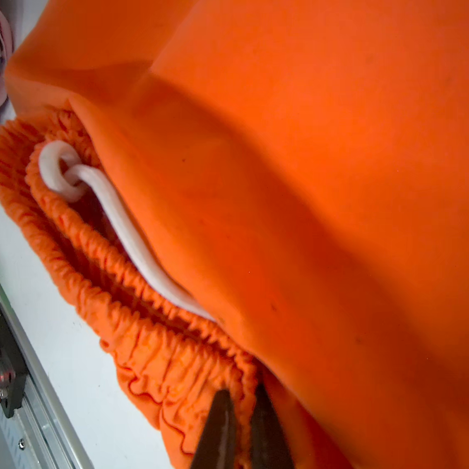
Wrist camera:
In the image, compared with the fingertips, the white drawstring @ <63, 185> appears higher.
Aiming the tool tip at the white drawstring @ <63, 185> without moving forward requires 5.8 cm left and 6.3 cm up.
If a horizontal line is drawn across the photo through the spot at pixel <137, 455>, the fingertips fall above it.
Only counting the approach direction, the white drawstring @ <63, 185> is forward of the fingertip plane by 3.0 cm.
